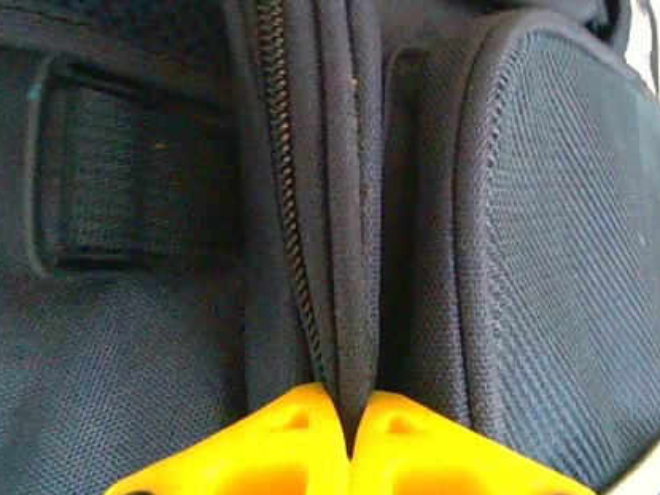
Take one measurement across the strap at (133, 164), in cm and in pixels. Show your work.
Actual span ≈ 3.2 cm
Endpoints: (133, 83), (133, 266)
Span in pixels = 266 - 83 = 183 px
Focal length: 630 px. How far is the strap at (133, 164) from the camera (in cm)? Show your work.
Distance from the camera = focal length * actual span / span in pixels = 630 * 3.2 / 183 = 11.0 cm
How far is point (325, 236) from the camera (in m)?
0.088
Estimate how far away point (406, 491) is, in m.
0.071
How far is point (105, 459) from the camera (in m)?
0.110
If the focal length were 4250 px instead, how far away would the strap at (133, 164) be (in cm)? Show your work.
Distance from the camera = focal length * actual span / span in pixels = 4250 * 3.2 / 183 = 74.3 cm
